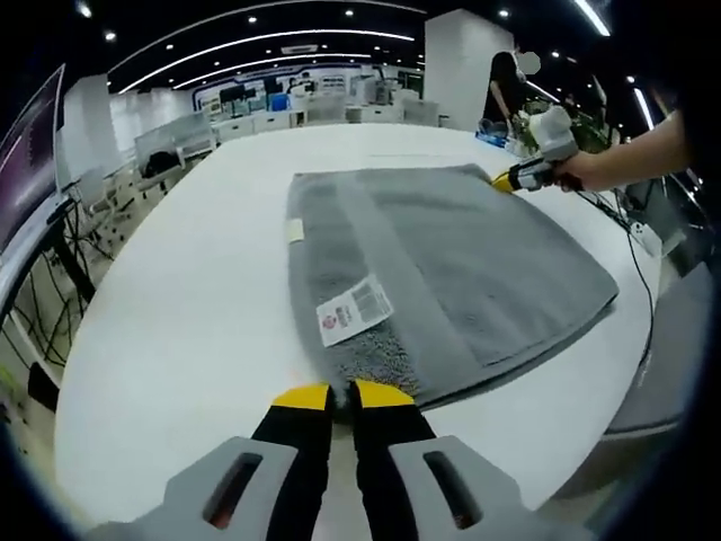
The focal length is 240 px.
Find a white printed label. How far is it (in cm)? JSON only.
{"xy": [355, 310], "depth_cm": 15.9}
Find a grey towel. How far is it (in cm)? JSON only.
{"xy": [451, 259], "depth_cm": 19.7}
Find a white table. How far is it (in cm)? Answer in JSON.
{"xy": [192, 293], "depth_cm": 18.1}
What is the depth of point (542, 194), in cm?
38.7
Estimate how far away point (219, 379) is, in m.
0.13
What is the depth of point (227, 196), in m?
0.34
